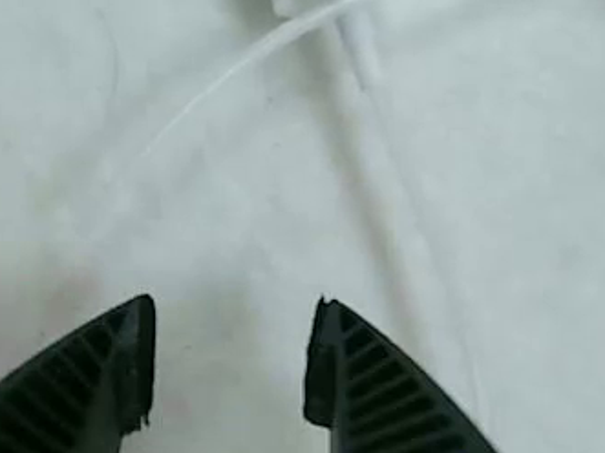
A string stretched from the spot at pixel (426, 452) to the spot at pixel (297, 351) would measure 5.1 cm.
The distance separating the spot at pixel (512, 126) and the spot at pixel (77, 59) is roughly 8.1 cm.
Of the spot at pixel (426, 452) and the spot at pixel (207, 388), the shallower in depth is the spot at pixel (426, 452).
